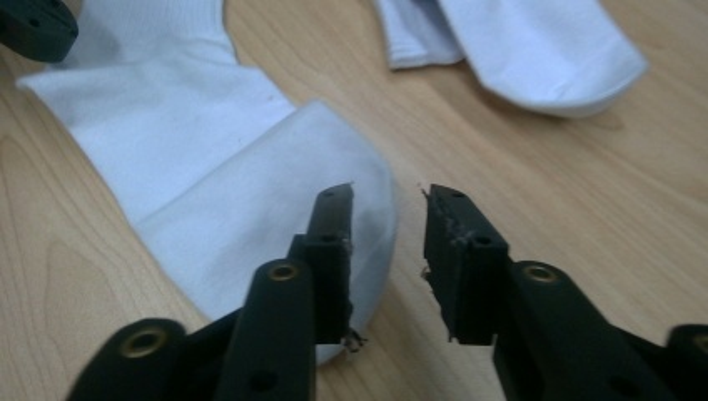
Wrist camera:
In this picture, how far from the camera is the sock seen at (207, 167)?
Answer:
0.147 metres
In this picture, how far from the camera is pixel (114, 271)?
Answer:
0.131 metres
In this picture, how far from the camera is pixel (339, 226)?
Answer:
0.081 metres
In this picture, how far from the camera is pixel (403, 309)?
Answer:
0.129 metres
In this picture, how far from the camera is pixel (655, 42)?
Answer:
0.194 metres
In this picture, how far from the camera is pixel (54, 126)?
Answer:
0.155 metres
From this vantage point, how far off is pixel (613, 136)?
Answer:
0.166 metres
